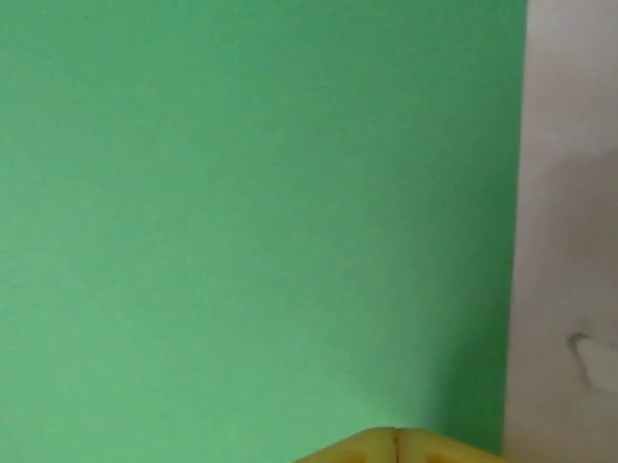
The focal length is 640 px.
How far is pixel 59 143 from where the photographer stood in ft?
0.390

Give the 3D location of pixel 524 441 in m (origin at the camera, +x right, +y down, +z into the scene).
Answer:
(0.030, 0.029, 0.086)

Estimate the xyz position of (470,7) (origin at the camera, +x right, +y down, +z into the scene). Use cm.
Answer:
(1.9, -2.6, 7.3)

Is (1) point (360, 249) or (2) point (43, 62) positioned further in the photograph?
(2) point (43, 62)

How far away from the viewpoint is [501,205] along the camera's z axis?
78 mm

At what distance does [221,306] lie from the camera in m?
0.112

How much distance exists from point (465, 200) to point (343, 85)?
2.3cm

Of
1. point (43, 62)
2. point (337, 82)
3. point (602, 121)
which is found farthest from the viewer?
point (43, 62)

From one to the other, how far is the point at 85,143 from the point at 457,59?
69mm

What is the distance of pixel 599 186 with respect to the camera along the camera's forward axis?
69 millimetres

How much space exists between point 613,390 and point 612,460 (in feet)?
0.034

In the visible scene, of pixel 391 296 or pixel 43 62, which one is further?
pixel 43 62

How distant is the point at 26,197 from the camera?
12.8 cm

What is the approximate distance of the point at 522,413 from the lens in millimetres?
85

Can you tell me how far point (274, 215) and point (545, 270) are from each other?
42 mm

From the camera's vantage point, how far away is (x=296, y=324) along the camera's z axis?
105 mm

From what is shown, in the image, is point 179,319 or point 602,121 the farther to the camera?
point 179,319

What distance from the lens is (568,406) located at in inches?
3.16

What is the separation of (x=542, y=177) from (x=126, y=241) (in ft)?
0.248

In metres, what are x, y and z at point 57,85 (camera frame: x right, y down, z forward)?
(-0.042, -0.025, 0.114)

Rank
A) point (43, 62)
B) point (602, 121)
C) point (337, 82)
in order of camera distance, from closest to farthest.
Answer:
point (602, 121), point (337, 82), point (43, 62)

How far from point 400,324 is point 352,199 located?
20 millimetres

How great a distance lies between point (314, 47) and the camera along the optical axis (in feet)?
0.285
